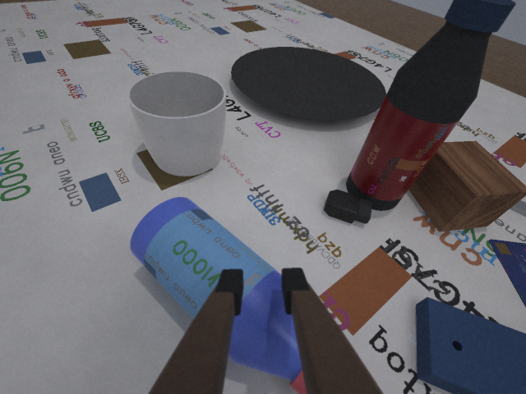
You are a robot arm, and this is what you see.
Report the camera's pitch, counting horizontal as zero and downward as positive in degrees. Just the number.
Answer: 48
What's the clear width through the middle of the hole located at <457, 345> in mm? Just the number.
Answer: 6
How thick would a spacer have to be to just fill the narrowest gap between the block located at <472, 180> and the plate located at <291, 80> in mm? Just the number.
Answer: 96
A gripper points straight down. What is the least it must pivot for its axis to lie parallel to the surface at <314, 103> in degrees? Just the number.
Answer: 89
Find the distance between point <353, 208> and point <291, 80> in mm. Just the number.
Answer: 259
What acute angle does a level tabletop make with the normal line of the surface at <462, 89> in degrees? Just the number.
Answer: 23
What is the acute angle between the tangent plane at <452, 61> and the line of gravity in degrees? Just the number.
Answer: 24
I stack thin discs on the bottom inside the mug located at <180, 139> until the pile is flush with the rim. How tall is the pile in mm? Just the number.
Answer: 63
